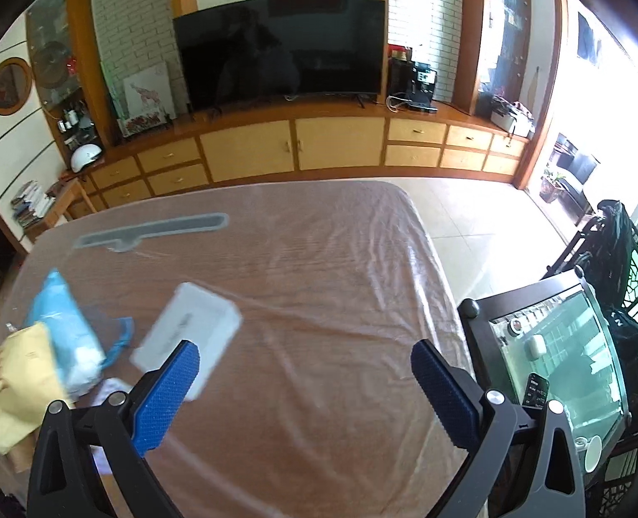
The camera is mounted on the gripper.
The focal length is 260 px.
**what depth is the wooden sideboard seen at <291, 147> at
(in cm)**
146.8 cm, roughly.

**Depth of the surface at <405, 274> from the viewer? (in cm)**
Approximately 21.9 cm.

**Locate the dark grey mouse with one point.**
I can't find the dark grey mouse in this picture.

